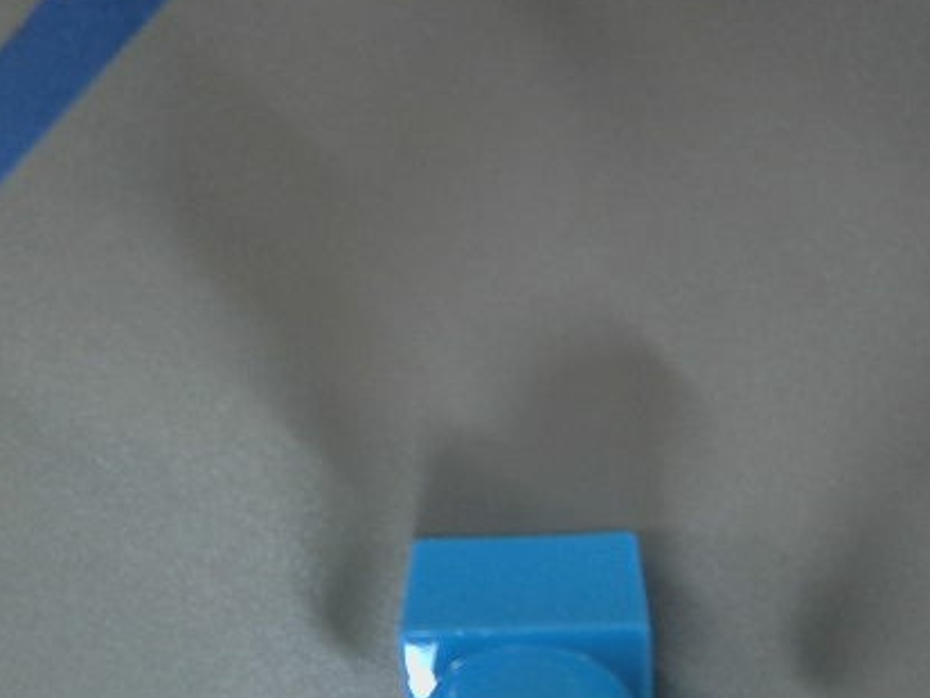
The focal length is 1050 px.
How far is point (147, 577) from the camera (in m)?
0.16
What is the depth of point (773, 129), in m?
0.13
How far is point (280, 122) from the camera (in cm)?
13.2
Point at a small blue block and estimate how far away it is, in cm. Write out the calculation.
Location: (523, 629)
Endpoints: (404, 665), (649, 665)
Size in pixels = 649 − 404 = 245 px
Physical size ≈ 3.3 cm
Distance = focal length × physical size ÷ size in pixels = 1050 × 3.3 ÷ 245 = 14.1 cm
